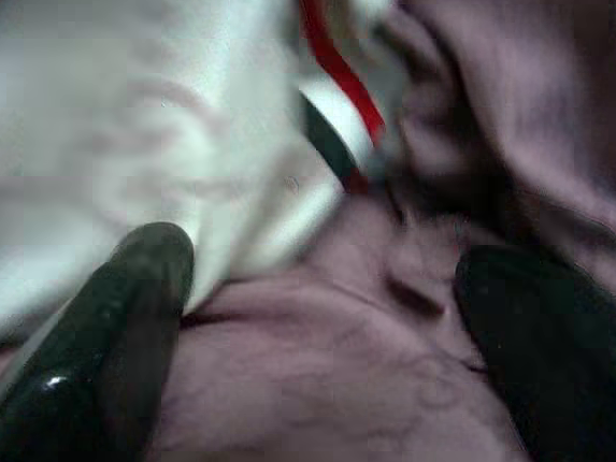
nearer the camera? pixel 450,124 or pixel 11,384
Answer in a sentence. In the depth comparison of pixel 450,124 and pixel 11,384, the closer one is pixel 11,384.
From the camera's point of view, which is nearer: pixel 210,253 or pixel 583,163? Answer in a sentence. Of pixel 210,253 and pixel 583,163, nearest the camera position is pixel 583,163.
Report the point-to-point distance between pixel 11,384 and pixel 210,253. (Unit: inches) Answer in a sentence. Pixel 11,384 and pixel 210,253 are 1.9 inches apart.
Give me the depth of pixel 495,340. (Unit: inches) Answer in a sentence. The distance from the camera to pixel 495,340 is 3.3 inches.
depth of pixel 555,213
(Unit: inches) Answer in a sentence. The range from the camera to pixel 555,213 is 3.2 inches.
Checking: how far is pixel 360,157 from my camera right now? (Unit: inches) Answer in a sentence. The estimated depth of pixel 360,157 from the camera is 4.0 inches.
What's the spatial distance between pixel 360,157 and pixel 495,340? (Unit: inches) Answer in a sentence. The distance separating pixel 360,157 and pixel 495,340 is roughly 1.9 inches.
